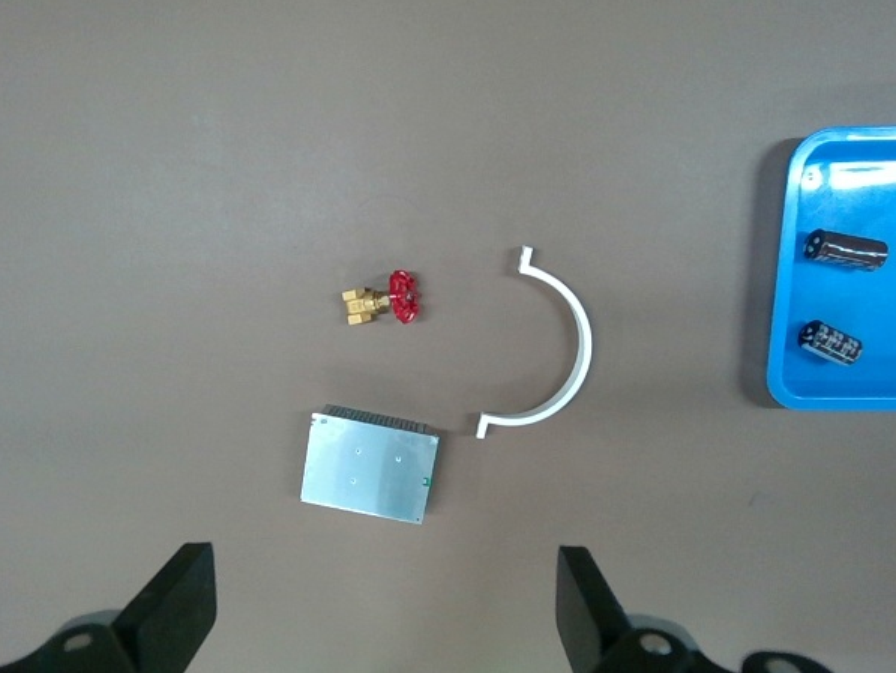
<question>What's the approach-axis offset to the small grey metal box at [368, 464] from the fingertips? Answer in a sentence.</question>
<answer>The along-axis distance from the fingertips to the small grey metal box at [368, 464] works out to 42.6 cm.</answer>
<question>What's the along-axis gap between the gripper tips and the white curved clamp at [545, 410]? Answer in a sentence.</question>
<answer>The forward offset of the white curved clamp at [545, 410] from the gripper's fingertips along the tool axis is 42.5 cm.</answer>
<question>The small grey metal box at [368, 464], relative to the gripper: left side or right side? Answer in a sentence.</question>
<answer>Measured against the claw, the small grey metal box at [368, 464] lies left.</answer>
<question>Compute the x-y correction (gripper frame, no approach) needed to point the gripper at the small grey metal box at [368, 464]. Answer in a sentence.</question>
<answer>Aligning the claw with the small grey metal box at [368, 464] in the tool frame takes 4.5 cm left and 8.5 cm down.</answer>
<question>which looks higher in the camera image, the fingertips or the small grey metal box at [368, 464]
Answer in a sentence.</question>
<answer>In the camera image, the small grey metal box at [368, 464] appears higher than the fingertips.</answer>
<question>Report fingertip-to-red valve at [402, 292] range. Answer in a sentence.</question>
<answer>The distance separating the red valve at [402, 292] from the fingertips is 41.2 cm.</answer>
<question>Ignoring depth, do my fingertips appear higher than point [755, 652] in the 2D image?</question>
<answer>Yes.</answer>
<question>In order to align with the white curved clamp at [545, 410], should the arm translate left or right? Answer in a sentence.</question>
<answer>To bring the tool in line with the white curved clamp at [545, 410], nudge it right.</answer>
